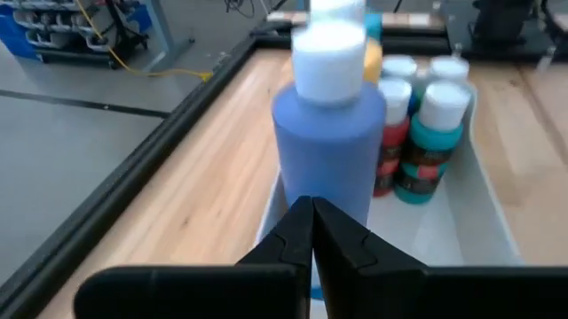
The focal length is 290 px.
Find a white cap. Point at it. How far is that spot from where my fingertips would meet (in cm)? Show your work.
Where the fingertips would meet: at (313, 212), depth ≈ 11.0 cm
White cap: at (328, 43), depth ≈ 10.0 cm
Ahead = object depth − fingertip depth = 10.0 − 11.0 = -1.0 cm
Right of the fingertips ≈ 0.5 cm
Down from the fingertips ≈ -6.1 cm
Total distance = √(ahead² + right² + down²) = √((-1.0)² + 0.5² + (-6.1)²) = 6.2 cm
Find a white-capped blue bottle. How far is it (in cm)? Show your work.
Position in the image: (328, 110)
Edge pixels: (273, 109), (382, 127)
Size in the image = √((382 − 273)² + (127 − 109)²) = 110 px
True size ≈ 4.5 cm
Depth = focal length × true size / size in the image = 290 × 4.5 / 110 = 11.9 cm
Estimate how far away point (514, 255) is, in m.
0.152
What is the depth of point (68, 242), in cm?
23.1
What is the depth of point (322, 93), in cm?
10.9
